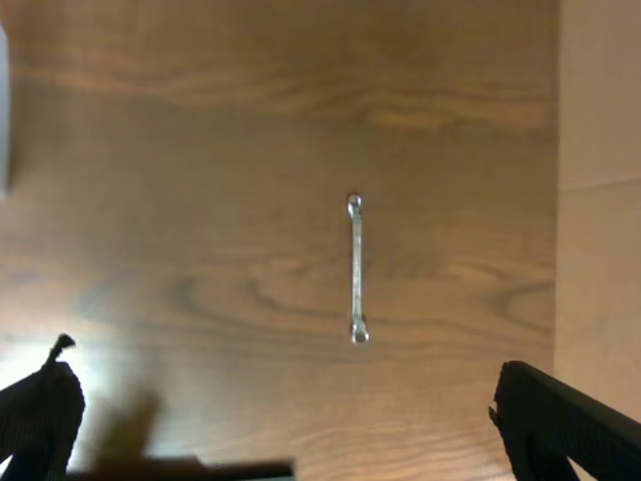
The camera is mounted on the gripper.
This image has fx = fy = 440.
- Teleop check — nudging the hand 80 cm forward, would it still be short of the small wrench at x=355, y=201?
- No
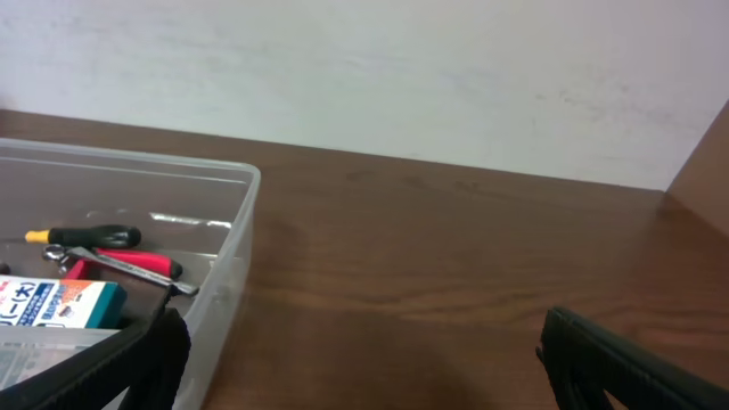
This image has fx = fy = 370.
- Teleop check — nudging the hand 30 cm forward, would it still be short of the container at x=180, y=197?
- No
